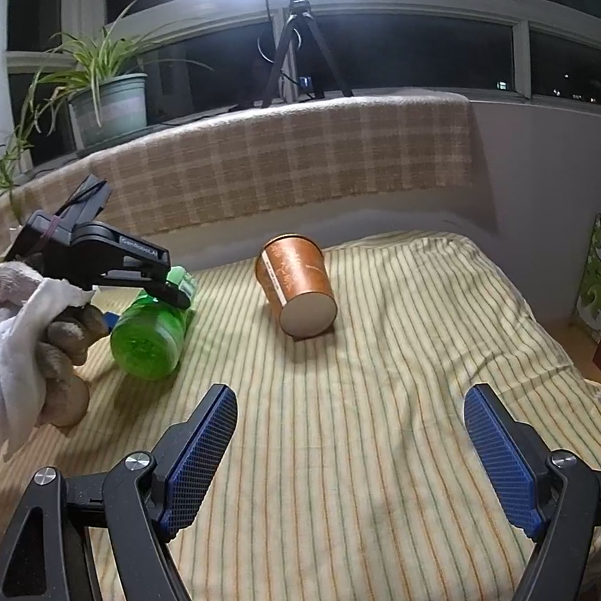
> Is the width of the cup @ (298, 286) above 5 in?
Nope
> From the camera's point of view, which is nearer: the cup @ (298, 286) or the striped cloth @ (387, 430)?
The striped cloth
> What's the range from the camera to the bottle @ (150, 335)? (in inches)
9.9 in
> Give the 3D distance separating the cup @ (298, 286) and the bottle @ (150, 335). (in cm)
12.9 cm
